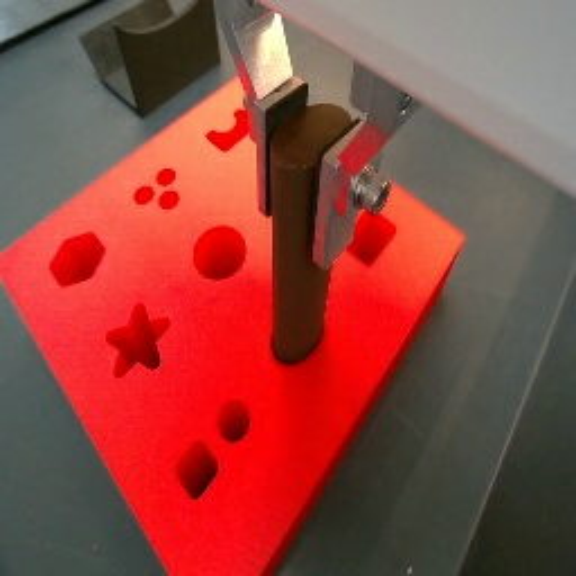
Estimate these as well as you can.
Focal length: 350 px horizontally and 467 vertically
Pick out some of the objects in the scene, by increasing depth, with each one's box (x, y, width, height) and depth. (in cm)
- red shape sorting board: [0, 83, 464, 493], 21.6 cm
- brown plastic holder: [81, 0, 139, 117], 35.7 cm

